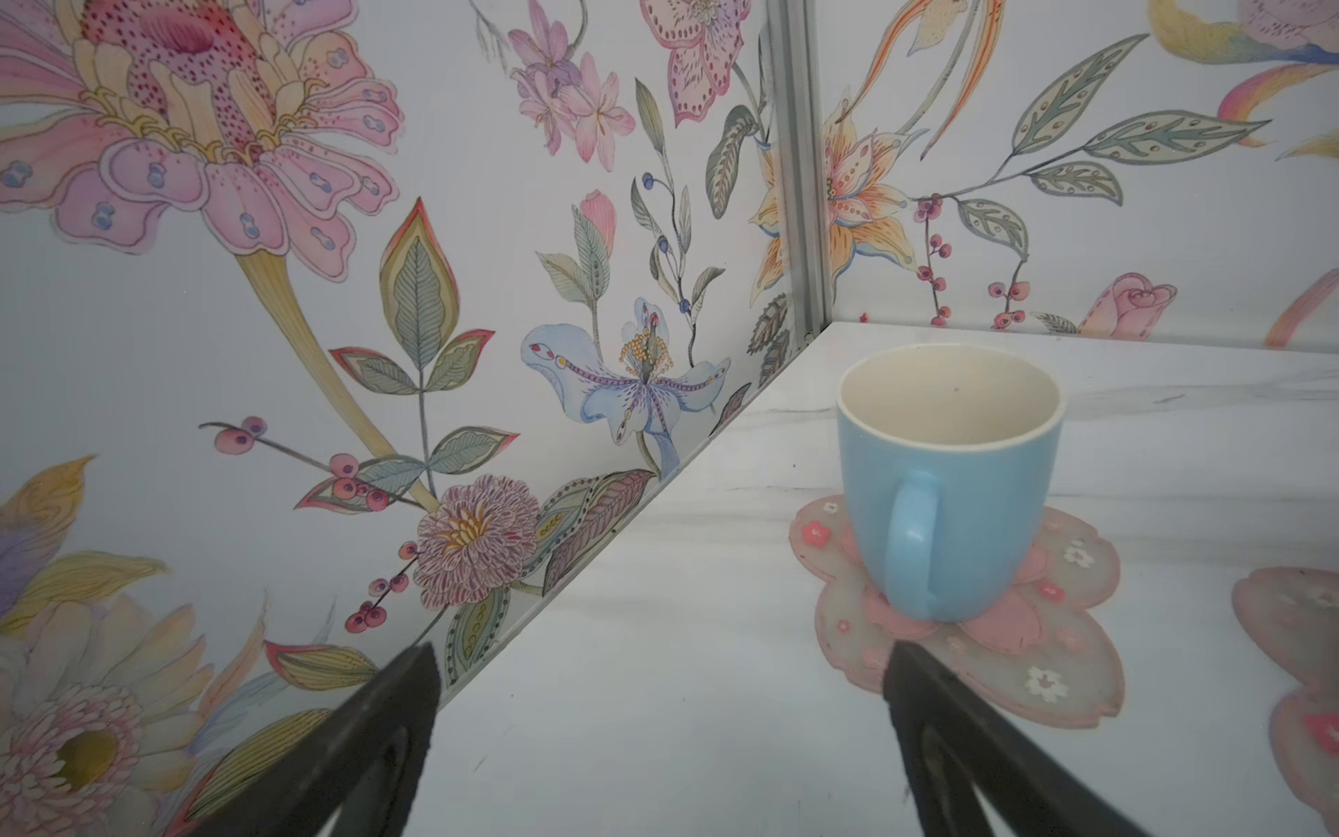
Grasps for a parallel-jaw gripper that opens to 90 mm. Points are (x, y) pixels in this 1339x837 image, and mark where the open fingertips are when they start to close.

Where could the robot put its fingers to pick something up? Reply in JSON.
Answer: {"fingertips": [[833, 428], [1045, 514]]}

